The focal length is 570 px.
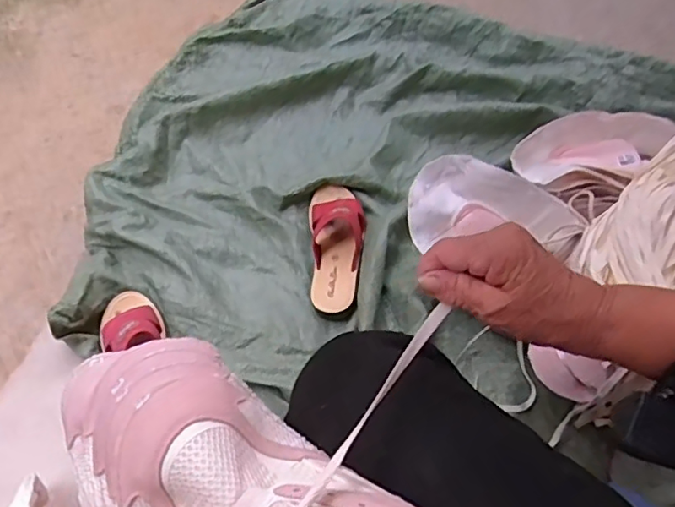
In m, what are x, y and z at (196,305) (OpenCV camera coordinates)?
(-0.208, 0.076, 0.840)

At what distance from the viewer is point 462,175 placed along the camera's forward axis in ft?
2.571

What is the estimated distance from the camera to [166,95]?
1058 mm

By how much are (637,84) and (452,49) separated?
34.8 centimetres

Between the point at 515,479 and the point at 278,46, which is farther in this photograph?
the point at 278,46

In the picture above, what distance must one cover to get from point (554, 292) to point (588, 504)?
12.5 centimetres

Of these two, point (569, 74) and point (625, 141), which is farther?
point (569, 74)

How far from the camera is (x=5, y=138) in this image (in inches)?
40.30

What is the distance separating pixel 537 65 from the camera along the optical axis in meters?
1.095

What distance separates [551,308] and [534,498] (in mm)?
110

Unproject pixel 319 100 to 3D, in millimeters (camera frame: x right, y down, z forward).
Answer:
(-33, -280, 1045)

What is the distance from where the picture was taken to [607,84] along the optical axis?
3.415 feet

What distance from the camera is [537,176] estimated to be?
836 millimetres

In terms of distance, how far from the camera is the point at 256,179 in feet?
3.225

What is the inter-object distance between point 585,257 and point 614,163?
241 mm

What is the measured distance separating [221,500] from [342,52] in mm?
1050

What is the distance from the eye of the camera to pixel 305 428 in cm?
36.2

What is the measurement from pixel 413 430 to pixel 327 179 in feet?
2.088

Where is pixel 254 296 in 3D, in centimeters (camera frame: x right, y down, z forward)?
(-12.8, 6.5, 87.8)

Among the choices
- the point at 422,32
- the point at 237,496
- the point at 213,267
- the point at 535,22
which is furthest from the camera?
the point at 535,22

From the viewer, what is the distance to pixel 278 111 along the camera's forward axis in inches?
40.76

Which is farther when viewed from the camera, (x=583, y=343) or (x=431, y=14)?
(x=431, y=14)

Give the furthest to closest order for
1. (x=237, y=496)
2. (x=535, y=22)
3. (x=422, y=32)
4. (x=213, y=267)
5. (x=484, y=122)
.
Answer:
(x=535, y=22) → (x=422, y=32) → (x=484, y=122) → (x=213, y=267) → (x=237, y=496)
